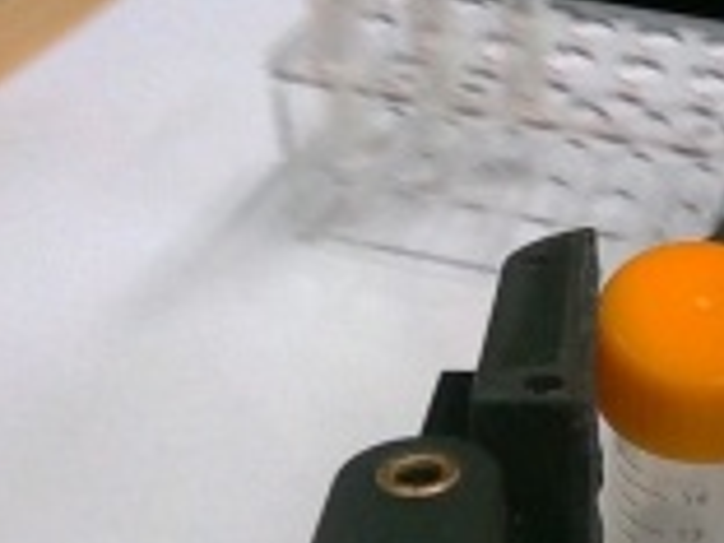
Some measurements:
In terms of distance from the camera, does the spot at pixel (410, 471) exceed the spot at pixel (174, 531)? No.
Give the depth of the spot at pixel (99, 331) relative to the camera. Measure in cm. 35.9 centimeters.
For this image, is the spot at pixel (234, 522) less than 40 centimeters away from the camera? Yes.
Find the depth of the spot at pixel (299, 62). Measure in cm. 34.1 centimeters.
How far is it from the spot at pixel (294, 71) over to the spot at pixel (174, 531) in cm? 14.5 centimeters.
How far off is the spot at pixel (294, 71) from whoever took this picture in cm? 33.8 centimeters.
Is the spot at pixel (410, 201) in excess of 20 centimeters from the lens? Yes.
